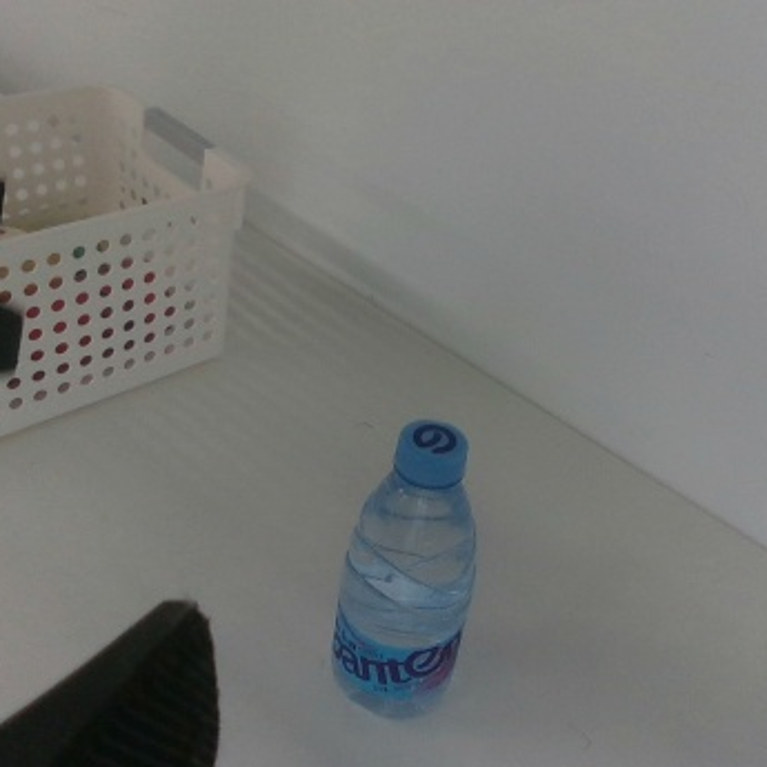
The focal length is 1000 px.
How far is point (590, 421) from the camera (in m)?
0.72
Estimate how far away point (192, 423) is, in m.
0.69
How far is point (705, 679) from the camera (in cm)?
58.0
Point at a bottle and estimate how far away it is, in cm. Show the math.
Pixel: (405, 588)
Endpoints: (347, 554), (473, 582)
Span in the image = √((473 - 347)² + (582 - 554)²) = 129 px
Actual span ≈ 6.0 cm
Distance = focal length × actual span / span in the image = 1000 × 6.0 / 129 = 46.5 cm
